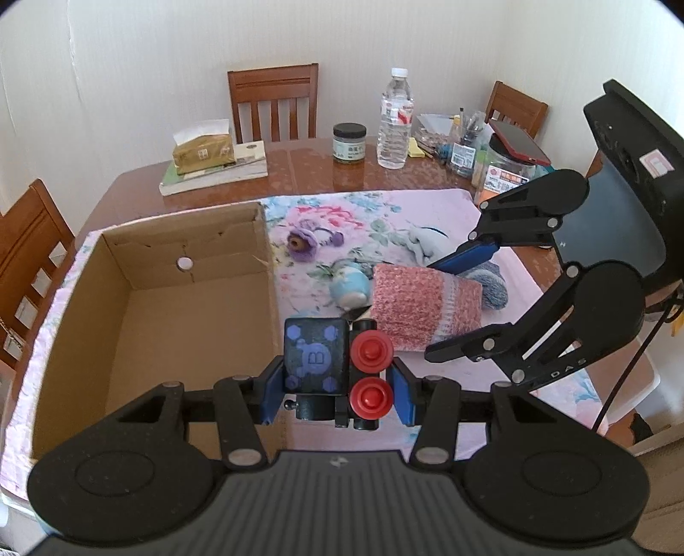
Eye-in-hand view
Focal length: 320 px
**Question:** Work out how far the spot at pixel (238, 88) is from the camera's viewpoint.
**Answer:** 1.106 m

**Question:** How much further from the lens than the spot at pixel (139, 291) is the spot at pixel (89, 193)?
**Answer:** 0.878 m

**Question:** Measured from the camera, is the spot at pixel (236, 133) farther than the spot at pixel (316, 387)? Return a boolean.
**Answer:** True

